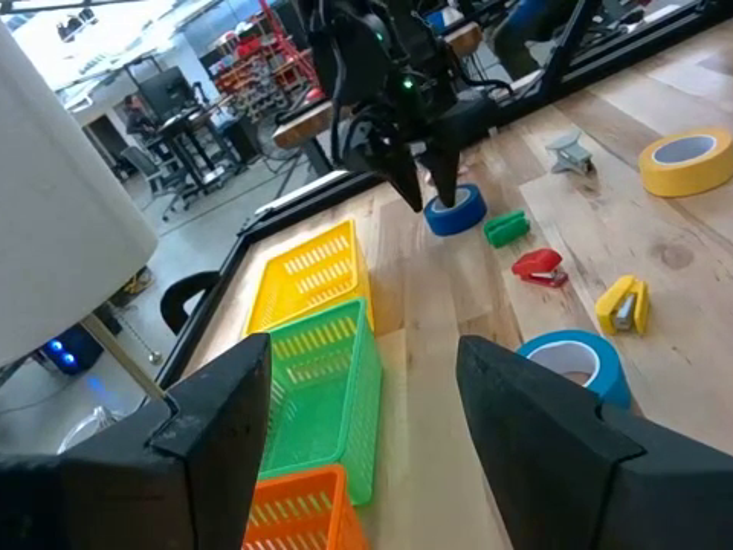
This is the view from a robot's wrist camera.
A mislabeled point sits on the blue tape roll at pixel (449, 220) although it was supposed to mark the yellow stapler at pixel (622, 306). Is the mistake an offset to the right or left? left
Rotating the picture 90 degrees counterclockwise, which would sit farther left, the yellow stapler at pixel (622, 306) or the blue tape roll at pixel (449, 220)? the blue tape roll
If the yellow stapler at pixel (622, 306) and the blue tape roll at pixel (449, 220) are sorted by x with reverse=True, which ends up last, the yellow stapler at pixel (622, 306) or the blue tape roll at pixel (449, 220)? the blue tape roll
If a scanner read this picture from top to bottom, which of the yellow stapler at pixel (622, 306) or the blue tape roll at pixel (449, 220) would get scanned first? the blue tape roll
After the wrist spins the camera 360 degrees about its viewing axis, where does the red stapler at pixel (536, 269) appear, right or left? right
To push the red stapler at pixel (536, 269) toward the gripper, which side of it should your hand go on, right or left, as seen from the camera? right
